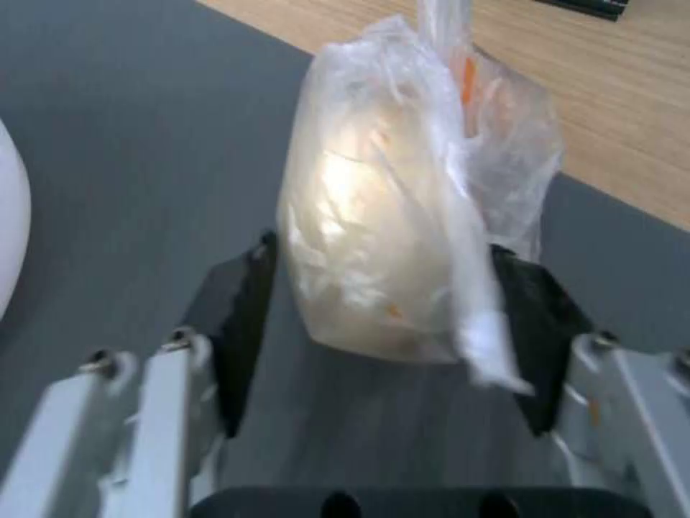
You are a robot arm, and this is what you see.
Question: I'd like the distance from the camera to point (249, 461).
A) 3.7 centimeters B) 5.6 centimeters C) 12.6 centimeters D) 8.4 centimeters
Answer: C

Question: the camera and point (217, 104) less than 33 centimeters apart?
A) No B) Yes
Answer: B

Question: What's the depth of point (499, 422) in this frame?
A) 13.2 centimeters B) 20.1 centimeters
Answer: A

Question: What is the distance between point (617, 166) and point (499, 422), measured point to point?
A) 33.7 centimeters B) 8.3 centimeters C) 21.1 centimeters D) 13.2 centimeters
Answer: D

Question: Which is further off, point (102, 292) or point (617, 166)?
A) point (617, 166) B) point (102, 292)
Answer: A

